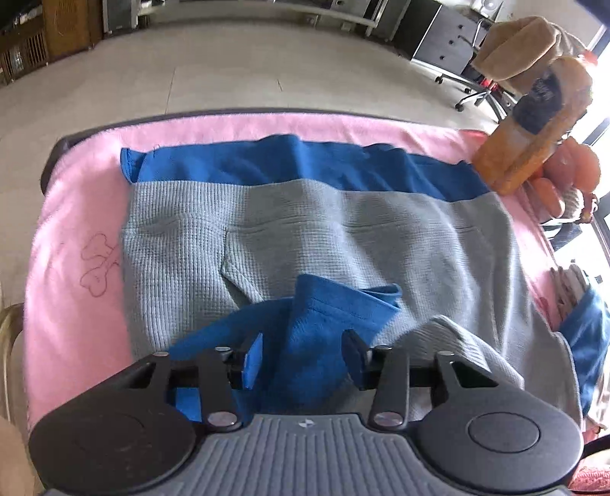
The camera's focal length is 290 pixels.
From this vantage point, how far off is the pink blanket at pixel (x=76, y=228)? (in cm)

about 18.3 cm

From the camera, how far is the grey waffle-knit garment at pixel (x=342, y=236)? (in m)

about 0.232 m

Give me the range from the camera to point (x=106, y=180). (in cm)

about 20.7 cm

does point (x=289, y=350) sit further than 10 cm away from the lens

yes

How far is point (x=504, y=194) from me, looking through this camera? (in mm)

about 362 mm

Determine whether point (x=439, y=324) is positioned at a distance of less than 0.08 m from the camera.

no

